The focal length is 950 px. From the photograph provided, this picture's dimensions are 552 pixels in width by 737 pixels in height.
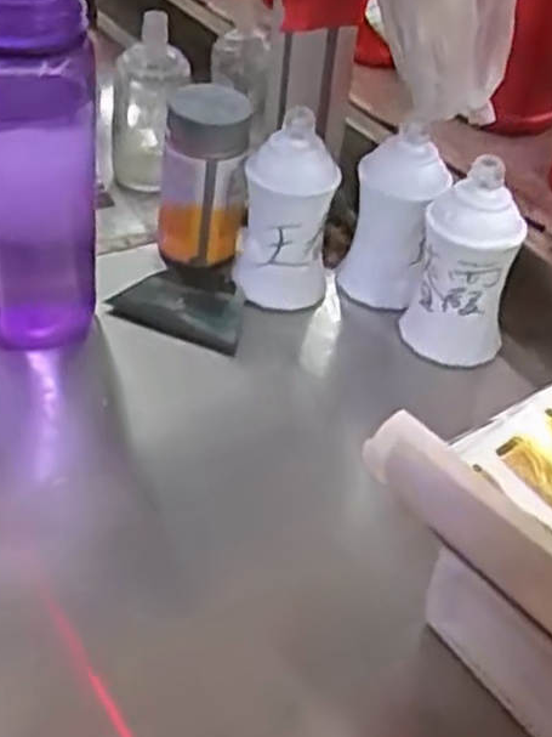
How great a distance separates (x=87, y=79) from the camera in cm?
47.9

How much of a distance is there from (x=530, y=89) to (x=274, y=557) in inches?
16.33

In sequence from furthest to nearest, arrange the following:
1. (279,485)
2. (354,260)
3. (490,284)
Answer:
1. (279,485)
2. (354,260)
3. (490,284)

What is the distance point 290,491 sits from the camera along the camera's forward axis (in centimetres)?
66.6

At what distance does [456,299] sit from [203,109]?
18.7 centimetres

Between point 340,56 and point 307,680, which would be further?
point 307,680

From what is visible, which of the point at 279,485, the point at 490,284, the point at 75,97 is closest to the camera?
the point at 75,97

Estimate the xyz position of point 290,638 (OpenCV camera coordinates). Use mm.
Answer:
(10, 188, 693)

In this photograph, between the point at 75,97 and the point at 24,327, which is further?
the point at 24,327

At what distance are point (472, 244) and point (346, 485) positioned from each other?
219 mm

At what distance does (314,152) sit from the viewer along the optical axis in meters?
0.537

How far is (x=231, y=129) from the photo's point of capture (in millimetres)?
557

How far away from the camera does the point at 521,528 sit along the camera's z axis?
30.6cm

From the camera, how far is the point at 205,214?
0.572 metres

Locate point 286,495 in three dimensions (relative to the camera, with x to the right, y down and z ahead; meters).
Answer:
(0.008, 0.087, 0.668)

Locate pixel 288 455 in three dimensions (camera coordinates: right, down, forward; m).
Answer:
(0.008, 0.059, 0.659)

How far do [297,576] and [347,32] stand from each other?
37.2cm

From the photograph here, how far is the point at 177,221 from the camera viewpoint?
58.7 centimetres

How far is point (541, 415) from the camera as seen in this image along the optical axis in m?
0.419

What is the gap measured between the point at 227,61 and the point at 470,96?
0.887 feet

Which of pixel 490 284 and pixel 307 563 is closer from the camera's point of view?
pixel 490 284

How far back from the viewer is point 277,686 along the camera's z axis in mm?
694

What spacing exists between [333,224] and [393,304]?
9.0 cm
